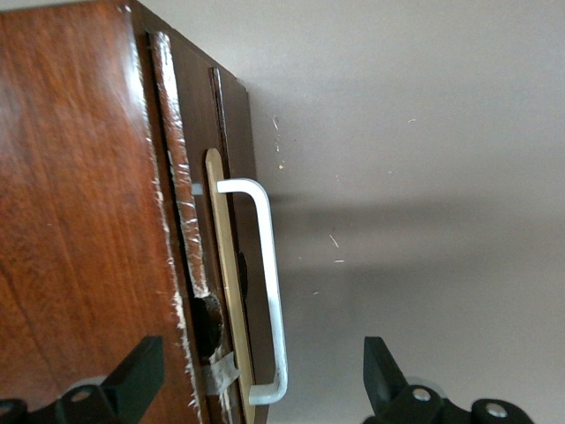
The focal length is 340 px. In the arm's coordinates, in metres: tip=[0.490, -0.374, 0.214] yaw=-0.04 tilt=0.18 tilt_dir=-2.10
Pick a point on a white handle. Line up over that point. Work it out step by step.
White handle: pixel (261, 393)
Spot straight below the gripper: (278, 283)
Gap right in the image: about -0.013 m
Gap up in the image: about -0.082 m
Image right, in the arm's axes = (cos(yaw), sin(yaw)) = (cos(-0.04), sin(-0.04)) = (0.999, -0.040)
Image up, in the arm's axes = (-sin(yaw), cos(yaw)) = (0.040, 0.999)
Move = gap right * image right + gap up * image up = -0.013 * (0.999, -0.040) + (-0.082) * (0.040, 0.999) = (-0.016, -0.081) m
New position = tip + move = (0.490, -0.374) + (-0.016, -0.081) = (0.474, -0.455) m
Distance to move = sqrt((-0.016)^2 + (-0.081)^2) = 0.083 m
Lined up already (within 0.02 m)? 0.083 >= 0.02, so no
